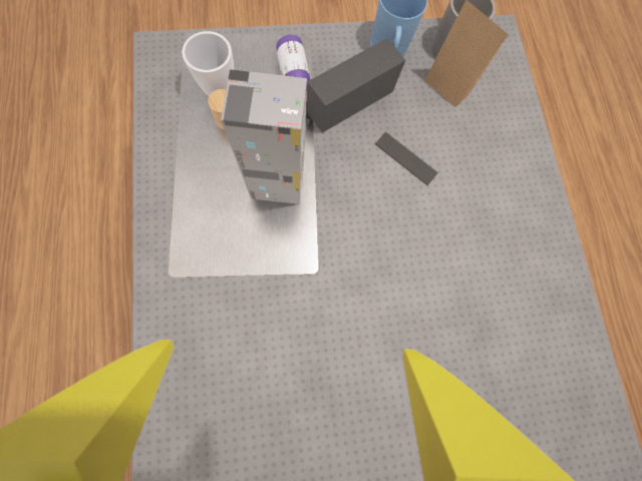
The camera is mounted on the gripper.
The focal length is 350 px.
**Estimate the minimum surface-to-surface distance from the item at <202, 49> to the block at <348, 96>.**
About 13 cm

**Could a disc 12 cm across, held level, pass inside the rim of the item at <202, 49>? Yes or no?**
No

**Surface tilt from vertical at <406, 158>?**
About 89°

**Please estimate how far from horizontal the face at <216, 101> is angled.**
About 1°

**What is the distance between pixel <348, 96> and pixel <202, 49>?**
About 27 cm

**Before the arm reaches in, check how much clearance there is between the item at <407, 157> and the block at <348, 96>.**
About 6 cm

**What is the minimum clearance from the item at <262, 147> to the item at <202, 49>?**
About 14 cm

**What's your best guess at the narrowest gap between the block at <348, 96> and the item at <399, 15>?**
About 1 cm

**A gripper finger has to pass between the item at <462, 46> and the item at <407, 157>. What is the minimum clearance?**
About 14 cm

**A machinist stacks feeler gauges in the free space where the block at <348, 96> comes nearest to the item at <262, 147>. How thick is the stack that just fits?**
About 9 cm

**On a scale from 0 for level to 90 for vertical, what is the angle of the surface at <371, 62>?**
About 0°

